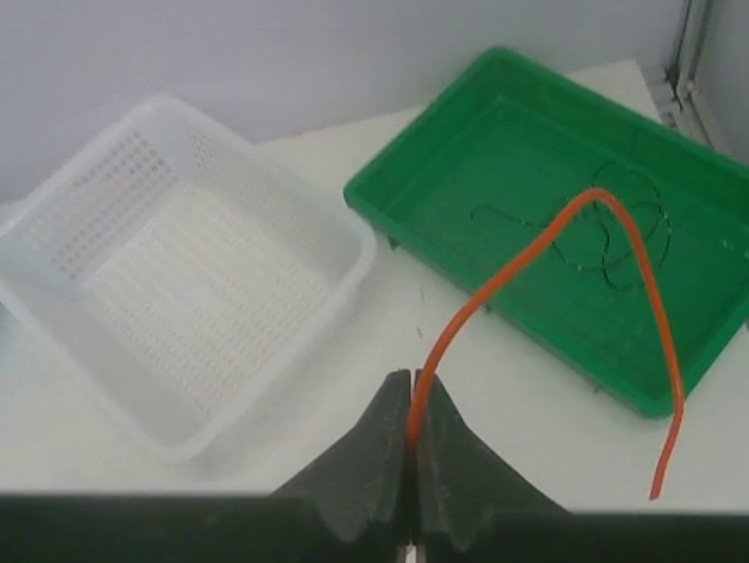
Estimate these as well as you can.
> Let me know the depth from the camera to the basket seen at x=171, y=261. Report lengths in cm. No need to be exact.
75 centimetres from the camera.
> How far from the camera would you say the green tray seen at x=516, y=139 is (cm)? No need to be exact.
The green tray seen at x=516, y=139 sits about 75 centimetres away.
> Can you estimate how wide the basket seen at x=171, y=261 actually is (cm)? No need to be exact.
It's about 26 centimetres across.
